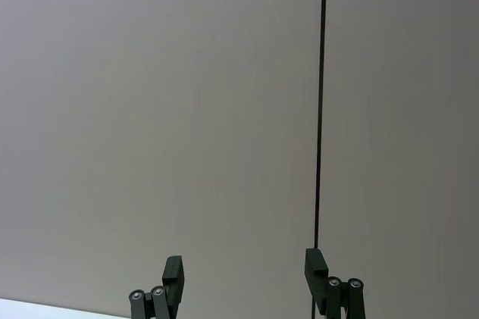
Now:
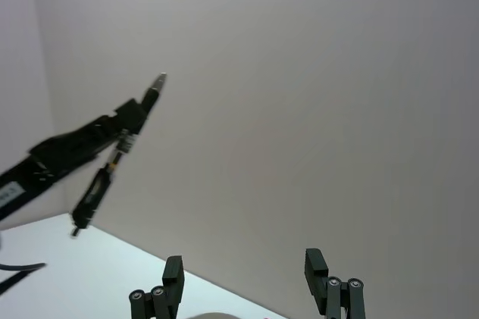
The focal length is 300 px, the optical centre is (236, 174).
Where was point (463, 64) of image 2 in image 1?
[242, 59]
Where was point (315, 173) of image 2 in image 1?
[143, 170]
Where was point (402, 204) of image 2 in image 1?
[221, 188]
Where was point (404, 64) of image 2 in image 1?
[198, 59]
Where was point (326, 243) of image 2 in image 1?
[166, 237]
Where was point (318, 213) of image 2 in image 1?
[153, 209]
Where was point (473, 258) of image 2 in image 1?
[279, 223]
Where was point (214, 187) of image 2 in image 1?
[44, 201]
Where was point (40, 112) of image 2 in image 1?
out of view
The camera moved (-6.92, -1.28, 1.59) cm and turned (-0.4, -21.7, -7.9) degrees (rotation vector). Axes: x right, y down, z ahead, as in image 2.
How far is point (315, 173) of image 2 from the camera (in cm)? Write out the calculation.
Same point in image 1: (143, 170)
Lens distortion: small
With the camera's turn undone = (143, 170) rotated by (0.4, 21.7, 7.9) degrees = (261, 164)
Shift in x = 261 − 315 = -54 px
Pixels from centre = 261 − 236 = 25 px
Depth = (focal length × move right − pixels from centre × move ahead) / shift = (300 × (-6.92) − 25 × 1.59) / (-54) = (-2076 − 39.75) / (-54) = -2115.75 / (-54) = 39.2 cm
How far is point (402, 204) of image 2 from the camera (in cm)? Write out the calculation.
Same point in image 1: (221, 188)
Lens distortion: small
With the camera's turn undone = (221, 188) rotated by (0.4, 21.7, 7.9) degrees = (336, 192)
Shift in x = 336 − 402 = -66 px
Pixels from centre = 336 − 236 = 100 px
Depth = (focal length × move right − pixels from centre × move ahead) / shift = (300 × (-6.92) − 100 × 1.59) / (-66) = (-2076 − 159) / (-66) = -2235 / (-66) = 33.9 cm
